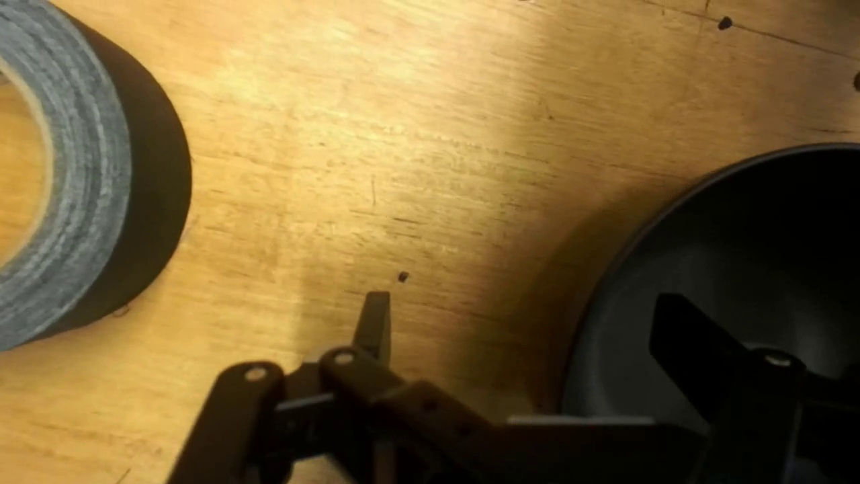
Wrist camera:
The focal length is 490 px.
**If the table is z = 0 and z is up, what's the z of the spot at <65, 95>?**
48 mm

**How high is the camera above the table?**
214 mm

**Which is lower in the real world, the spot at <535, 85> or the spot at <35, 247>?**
The spot at <535, 85>

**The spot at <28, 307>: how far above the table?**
49 mm

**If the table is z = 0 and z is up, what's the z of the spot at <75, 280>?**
49 mm

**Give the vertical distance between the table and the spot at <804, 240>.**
19 mm

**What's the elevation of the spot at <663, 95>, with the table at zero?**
0 mm

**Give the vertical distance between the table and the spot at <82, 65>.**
48 mm

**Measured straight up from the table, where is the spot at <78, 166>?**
49 mm

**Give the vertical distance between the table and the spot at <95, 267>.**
49 mm

